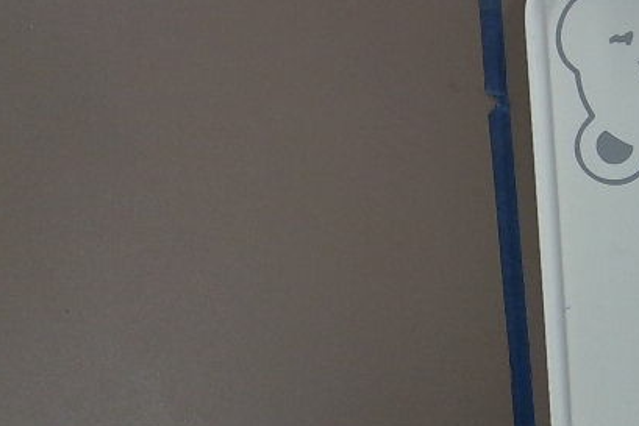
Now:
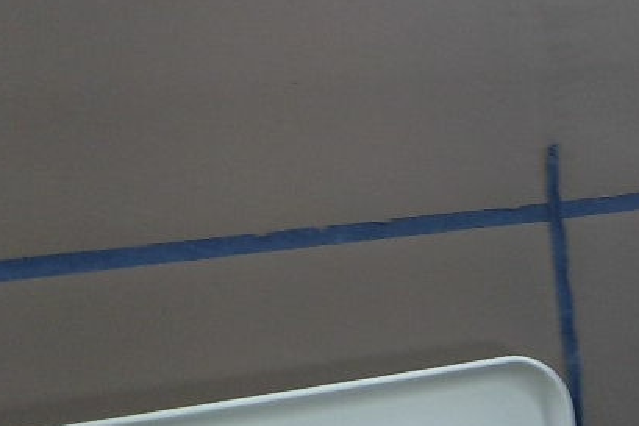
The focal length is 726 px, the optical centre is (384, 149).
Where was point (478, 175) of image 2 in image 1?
out of view
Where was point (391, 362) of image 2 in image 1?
out of view
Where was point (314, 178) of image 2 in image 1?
out of view
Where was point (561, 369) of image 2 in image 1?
out of view
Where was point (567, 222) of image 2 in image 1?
out of view
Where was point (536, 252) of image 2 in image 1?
out of view
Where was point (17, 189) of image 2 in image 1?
out of view
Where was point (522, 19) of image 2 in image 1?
out of view
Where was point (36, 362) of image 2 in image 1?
out of view
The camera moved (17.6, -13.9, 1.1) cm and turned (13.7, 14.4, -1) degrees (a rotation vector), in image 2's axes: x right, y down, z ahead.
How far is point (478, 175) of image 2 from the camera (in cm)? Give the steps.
In image 1: out of view, so can't triangulate
Estimated depth ≈ 39.4 cm
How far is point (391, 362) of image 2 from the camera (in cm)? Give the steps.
In image 1: out of view, so can't triangulate
Estimated depth ≈ 37.0 cm
